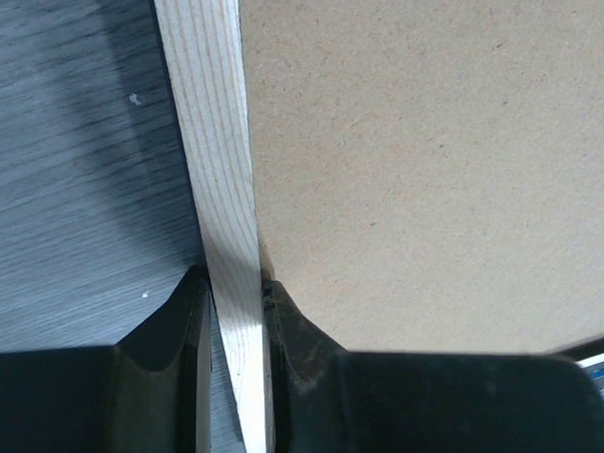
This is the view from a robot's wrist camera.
**Question:** Please say distance from gripper finger tip until the wood strip seen at column 196, row 15. Use meters.
**Answer:** Approx. 0.086 m.

